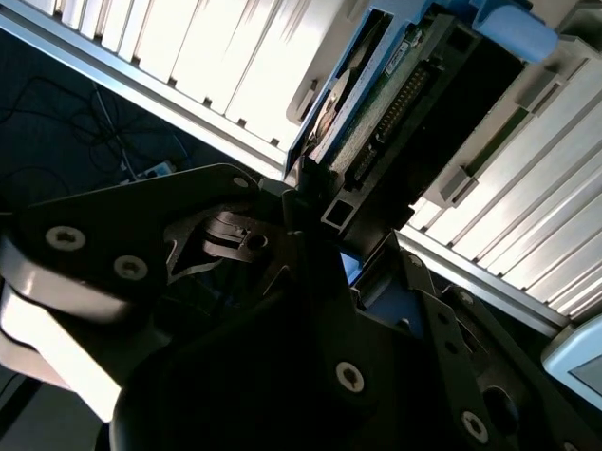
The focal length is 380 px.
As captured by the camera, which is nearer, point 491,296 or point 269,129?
point 269,129

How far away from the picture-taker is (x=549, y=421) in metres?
0.085

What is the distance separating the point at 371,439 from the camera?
65 mm

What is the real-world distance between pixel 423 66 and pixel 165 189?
77mm

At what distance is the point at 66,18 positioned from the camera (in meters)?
0.355

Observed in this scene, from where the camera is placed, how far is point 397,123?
11.1cm

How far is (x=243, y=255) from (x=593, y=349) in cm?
54.1

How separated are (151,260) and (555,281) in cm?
52.0

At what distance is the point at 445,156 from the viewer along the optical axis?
0.112m

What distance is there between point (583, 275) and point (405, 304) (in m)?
0.469

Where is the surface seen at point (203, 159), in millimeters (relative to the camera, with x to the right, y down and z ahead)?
(-344, -235, 1325)

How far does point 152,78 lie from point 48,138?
1.222 m

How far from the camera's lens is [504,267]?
0.457m

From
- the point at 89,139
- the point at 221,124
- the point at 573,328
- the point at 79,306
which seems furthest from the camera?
the point at 89,139

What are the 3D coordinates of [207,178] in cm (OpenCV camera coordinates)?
(-2.7, -1.4, 10.7)

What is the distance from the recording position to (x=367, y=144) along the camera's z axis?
116 millimetres

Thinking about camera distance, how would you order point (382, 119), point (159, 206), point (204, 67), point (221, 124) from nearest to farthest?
point (159, 206)
point (382, 119)
point (204, 67)
point (221, 124)

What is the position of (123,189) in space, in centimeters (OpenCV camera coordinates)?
(-4.2, -0.9, 8.9)

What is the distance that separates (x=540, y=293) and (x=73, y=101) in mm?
1426

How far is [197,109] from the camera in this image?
1.282 feet

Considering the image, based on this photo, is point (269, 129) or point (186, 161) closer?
point (269, 129)

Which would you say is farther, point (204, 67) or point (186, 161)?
point (186, 161)

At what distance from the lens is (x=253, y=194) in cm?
11.4
